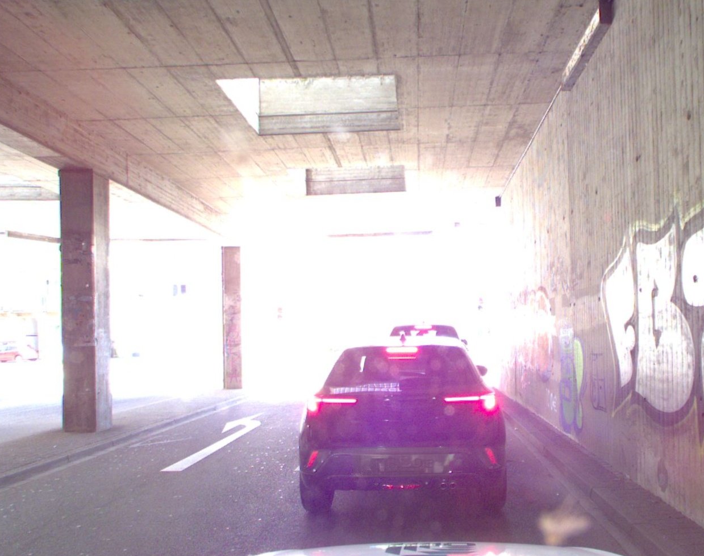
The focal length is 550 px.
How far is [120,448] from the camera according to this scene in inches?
313

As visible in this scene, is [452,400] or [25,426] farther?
[25,426]

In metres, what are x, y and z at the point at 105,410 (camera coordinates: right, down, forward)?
(-3.84, 2.13, 9.23)

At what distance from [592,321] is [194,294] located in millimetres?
46919

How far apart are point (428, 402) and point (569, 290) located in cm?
370

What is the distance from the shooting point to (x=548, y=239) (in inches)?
331

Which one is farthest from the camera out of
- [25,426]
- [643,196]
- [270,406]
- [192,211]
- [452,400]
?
[192,211]

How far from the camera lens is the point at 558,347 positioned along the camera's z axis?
7829mm

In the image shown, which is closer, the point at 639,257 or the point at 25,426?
the point at 639,257

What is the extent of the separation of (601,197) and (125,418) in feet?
28.9

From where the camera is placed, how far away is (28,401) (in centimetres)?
1608

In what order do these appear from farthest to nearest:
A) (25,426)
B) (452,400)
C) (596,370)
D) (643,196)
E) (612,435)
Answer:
(25,426) > (596,370) > (612,435) > (643,196) > (452,400)

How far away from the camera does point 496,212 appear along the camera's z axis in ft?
46.5

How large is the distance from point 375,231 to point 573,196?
36.2 feet

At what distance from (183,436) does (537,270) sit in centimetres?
637

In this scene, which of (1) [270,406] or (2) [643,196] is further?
(1) [270,406]

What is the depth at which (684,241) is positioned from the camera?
13.1 ft

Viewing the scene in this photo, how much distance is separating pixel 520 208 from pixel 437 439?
7.59 metres

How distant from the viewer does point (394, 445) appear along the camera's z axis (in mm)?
4244

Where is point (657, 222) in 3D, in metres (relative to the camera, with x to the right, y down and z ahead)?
(2.64, -0.47, 4.49)

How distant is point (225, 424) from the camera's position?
992cm

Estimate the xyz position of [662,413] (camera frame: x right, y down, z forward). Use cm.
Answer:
(263, 112, 427)

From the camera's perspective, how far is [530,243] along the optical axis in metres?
9.82
